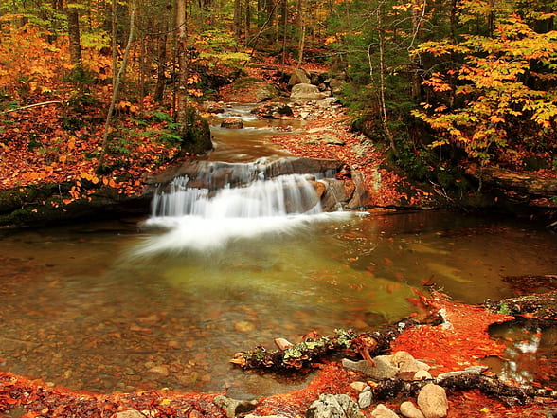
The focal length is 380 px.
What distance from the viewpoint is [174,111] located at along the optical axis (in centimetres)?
1173

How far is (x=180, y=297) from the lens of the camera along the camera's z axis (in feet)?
20.5

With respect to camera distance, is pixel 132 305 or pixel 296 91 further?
pixel 296 91

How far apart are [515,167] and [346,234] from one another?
6.19 meters

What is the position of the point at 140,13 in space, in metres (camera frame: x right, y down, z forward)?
(-4.21, -5.95, 11.63)

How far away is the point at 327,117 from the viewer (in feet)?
59.8

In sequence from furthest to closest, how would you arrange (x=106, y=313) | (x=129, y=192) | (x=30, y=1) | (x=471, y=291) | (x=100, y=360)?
(x=30, y=1)
(x=129, y=192)
(x=471, y=291)
(x=106, y=313)
(x=100, y=360)

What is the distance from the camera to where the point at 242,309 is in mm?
5912

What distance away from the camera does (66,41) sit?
13609mm

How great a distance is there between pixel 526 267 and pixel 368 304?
3.98 m

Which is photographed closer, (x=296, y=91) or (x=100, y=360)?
(x=100, y=360)

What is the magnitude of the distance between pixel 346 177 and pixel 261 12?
2106cm

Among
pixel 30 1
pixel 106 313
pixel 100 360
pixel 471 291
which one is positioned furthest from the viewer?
pixel 30 1

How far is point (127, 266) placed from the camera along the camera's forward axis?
7.49 metres

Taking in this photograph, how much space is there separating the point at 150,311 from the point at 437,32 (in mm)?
11134

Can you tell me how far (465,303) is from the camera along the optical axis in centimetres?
631

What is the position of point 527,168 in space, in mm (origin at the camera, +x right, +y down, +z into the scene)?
(7497, -1228, 11723)

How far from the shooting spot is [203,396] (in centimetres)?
383

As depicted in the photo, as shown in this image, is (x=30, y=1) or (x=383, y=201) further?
(x=30, y=1)

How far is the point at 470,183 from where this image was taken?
473 inches

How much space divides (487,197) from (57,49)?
13647 mm

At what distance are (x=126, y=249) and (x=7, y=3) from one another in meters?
20.6

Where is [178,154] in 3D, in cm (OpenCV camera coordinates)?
(-297, -163, 1132)
